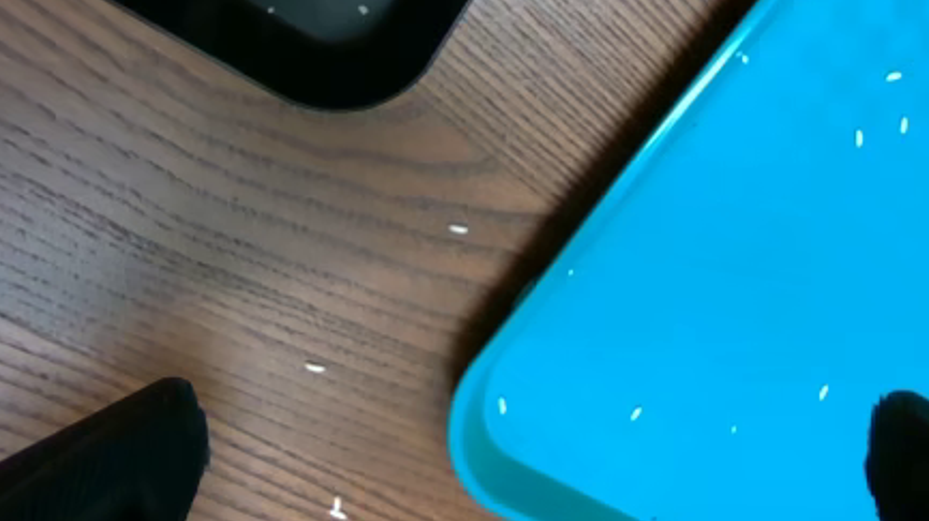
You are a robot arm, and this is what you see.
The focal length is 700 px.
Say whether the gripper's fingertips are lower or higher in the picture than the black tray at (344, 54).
Lower.
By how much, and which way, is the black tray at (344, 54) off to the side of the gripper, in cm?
Left: 5.4 cm.
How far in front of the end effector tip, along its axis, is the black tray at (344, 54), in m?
About 0.117 m.
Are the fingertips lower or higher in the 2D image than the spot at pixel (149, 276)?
Lower.
